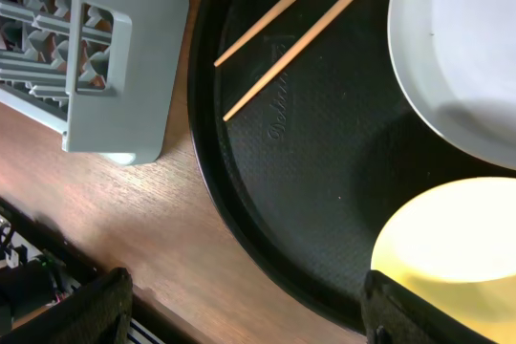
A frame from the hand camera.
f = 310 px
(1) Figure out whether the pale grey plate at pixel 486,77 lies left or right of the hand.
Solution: Right
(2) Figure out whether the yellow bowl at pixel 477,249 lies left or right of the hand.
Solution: Right
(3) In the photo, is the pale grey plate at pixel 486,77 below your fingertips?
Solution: No
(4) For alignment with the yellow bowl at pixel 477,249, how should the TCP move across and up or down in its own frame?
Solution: Right by 15.4 centimetres, down by 6.1 centimetres
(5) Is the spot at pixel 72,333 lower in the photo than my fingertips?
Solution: Yes
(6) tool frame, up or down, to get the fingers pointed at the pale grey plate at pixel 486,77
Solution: Up
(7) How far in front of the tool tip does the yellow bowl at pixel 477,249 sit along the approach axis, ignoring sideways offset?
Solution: 9.3 centimetres
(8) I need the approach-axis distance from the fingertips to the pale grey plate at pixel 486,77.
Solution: 12.8 centimetres
